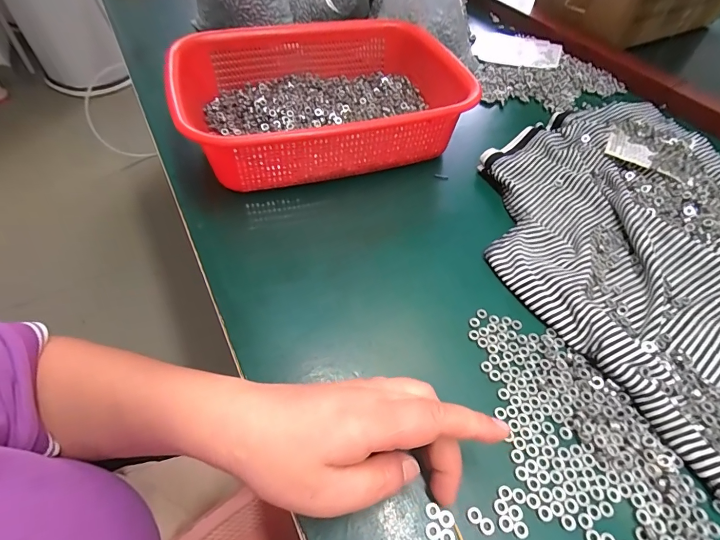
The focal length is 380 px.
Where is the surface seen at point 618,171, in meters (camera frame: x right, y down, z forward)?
(0.274, -0.104, 0.402)

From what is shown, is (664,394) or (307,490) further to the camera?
(664,394)

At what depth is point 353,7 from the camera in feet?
1.80

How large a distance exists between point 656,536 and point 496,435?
114mm

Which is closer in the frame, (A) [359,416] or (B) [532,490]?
(A) [359,416]

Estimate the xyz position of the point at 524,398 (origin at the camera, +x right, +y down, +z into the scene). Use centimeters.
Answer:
(11.2, 8.8, 25.8)

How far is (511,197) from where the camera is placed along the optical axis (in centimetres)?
37.3

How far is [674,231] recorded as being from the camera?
34.9cm

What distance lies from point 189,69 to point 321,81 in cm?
14.6

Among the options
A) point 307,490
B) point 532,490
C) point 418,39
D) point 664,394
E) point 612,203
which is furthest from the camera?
point 418,39

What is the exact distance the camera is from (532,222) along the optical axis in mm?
353

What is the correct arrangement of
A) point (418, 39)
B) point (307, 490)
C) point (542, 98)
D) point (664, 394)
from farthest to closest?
1. point (542, 98)
2. point (418, 39)
3. point (664, 394)
4. point (307, 490)

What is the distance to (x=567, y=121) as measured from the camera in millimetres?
440

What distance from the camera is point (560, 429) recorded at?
247 millimetres

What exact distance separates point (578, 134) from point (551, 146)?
43mm

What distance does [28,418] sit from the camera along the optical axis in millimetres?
235

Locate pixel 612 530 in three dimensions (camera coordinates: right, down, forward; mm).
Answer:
(142, 147, 214)

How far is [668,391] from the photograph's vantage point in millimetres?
252

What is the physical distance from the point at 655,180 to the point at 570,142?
92 mm

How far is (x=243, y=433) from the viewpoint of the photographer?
194 millimetres

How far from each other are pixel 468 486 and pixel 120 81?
2201 millimetres

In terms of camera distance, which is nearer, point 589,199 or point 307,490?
point 307,490

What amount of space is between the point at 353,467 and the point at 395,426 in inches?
1.19
